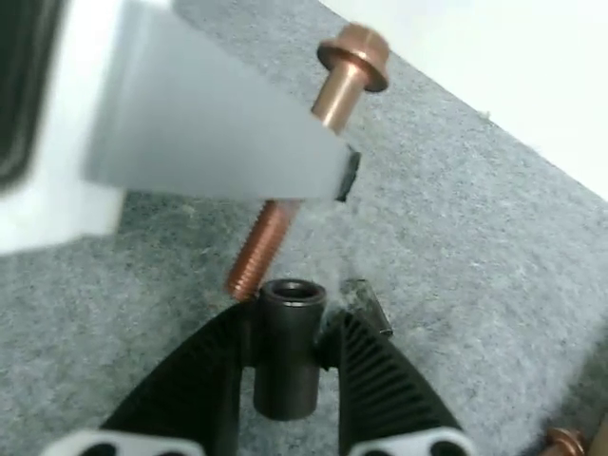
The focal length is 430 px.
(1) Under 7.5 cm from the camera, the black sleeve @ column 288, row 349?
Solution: no
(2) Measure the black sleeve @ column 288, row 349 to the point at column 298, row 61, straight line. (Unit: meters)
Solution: 0.398 m
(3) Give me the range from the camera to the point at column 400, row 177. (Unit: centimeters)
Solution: 35.2 cm
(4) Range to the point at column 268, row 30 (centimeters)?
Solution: 48.1 cm
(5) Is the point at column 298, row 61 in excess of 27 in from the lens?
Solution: no
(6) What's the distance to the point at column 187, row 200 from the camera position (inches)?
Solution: 10.8 in
